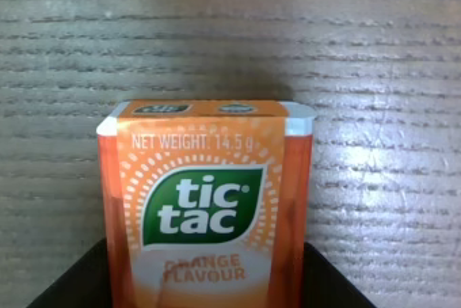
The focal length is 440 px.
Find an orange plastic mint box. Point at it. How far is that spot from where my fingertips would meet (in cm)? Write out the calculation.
Where the fingertips would meet: at (197, 268), depth ≈ 9.6 cm
Orange plastic mint box: at (204, 159), depth ≈ 7.4 cm
Forward = object depth − fingertip depth = 7.4 − 9.6 = -2.2 cm
Right of the fingertips ≈ 0.1 cm
Down from the fingertips ≈ -2.7 cm
Total distance = √(forward² + right² + down²) = √((-2.2)² + 0.1² + (-2.7)²) = 3.5 cm
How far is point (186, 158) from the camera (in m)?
0.07
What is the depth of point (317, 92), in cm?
8.9
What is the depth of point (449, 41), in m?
0.09
